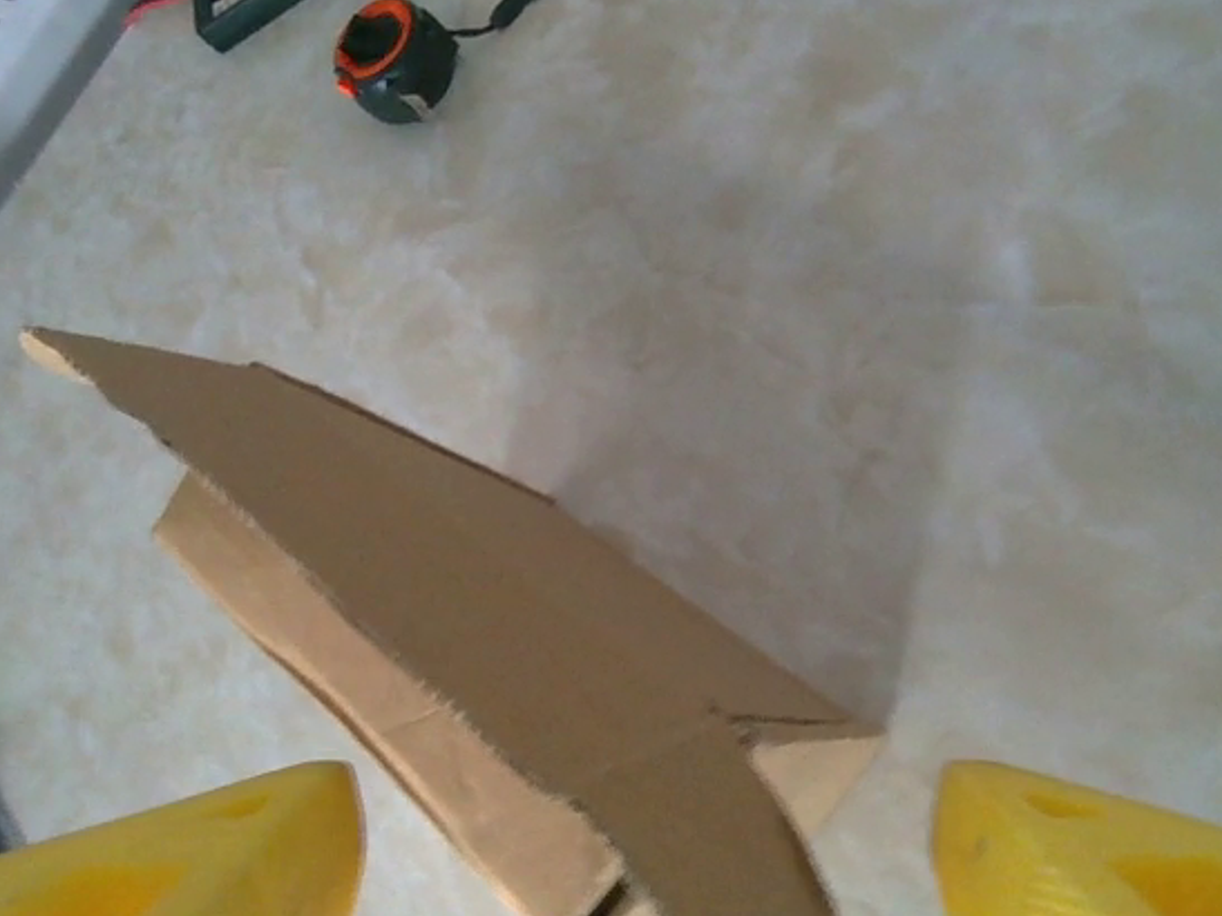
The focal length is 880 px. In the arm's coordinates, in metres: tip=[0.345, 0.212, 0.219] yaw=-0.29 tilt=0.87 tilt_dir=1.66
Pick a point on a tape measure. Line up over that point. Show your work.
Tape measure: pixel (398, 52)
Spot straight below the gripper: (910, 786)
Error right in the image: about -0.195 m
Error up in the image: about 0.324 m
Image right, in the arm's axes = (cos(yaw), sin(yaw)) = (cos(-0.29), sin(-0.29)) = (0.958, -0.286)
Image up, in the arm's axes = (-sin(yaw), cos(yaw)) = (0.286, 0.958)
Move = error right * image right + error up * image up = -0.195 * (0.958, -0.286) + 0.324 * (0.286, 0.958) = (-0.094, 0.366) m
New position = tip + move = (0.345, 0.212) + (-0.094, 0.366) = (0.251, 0.578) m
Length of the move = sqrt((-0.094)^2 + 0.366^2) = 0.378 m
Lined up before the move (within 0.02 m)? 0.378 >= 0.02, so no
